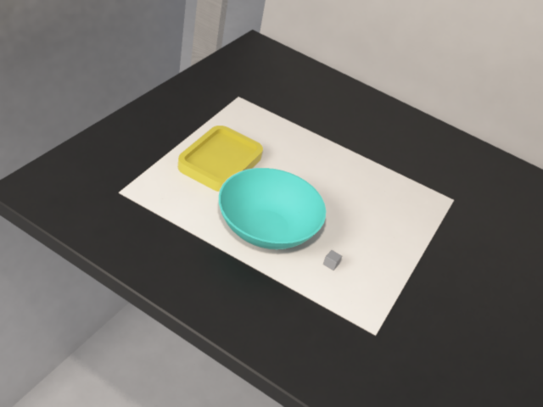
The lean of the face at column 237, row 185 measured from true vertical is 28°.
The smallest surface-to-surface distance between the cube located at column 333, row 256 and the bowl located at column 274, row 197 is 0.032 m.
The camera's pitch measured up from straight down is 48°.
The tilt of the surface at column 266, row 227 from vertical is 90°.
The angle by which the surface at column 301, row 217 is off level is 41°.
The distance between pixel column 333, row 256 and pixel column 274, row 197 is 0.134 m.
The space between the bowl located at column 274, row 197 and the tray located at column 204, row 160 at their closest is 0.024 m.
